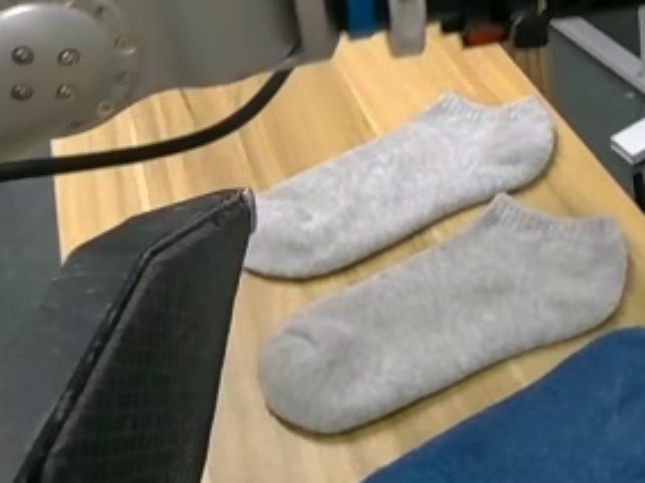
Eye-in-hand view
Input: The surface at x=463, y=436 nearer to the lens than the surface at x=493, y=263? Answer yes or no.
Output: Yes
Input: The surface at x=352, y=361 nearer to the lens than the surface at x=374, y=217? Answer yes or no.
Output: Yes
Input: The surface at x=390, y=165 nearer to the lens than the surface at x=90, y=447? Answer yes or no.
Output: No
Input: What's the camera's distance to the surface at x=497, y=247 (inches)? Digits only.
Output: 17.4
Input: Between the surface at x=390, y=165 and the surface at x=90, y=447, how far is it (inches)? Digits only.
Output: 17.4
